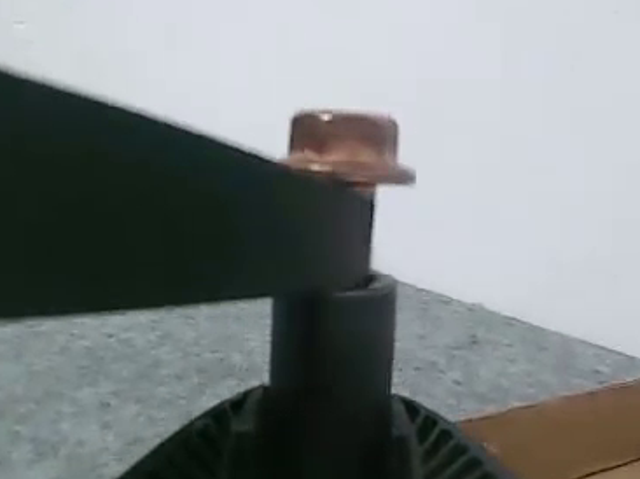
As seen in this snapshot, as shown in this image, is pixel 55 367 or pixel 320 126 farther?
pixel 55 367

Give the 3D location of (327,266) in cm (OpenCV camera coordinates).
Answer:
(0.1, 0.4, 10.6)

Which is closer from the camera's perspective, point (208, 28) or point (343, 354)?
point (343, 354)

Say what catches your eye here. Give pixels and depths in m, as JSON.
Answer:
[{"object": "black sleeve", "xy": [329, 387], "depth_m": 0.116}]

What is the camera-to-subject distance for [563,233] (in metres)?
0.49

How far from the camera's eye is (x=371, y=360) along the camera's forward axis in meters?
0.12

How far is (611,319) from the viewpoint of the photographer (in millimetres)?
485

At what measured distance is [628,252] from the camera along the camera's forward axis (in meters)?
0.47

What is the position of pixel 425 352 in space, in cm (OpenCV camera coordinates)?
(6.3, 6.8, 47.2)

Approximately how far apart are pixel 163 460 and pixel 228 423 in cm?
1.3

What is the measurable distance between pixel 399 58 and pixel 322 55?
6.0 cm

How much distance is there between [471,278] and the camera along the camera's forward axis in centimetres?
53.4

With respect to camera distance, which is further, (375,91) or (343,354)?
(375,91)

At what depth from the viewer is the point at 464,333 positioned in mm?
505

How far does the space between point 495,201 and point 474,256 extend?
0.136 feet

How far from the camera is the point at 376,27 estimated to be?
1.713 ft

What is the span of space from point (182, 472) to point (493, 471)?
4.0 cm

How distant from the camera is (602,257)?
0.48 meters
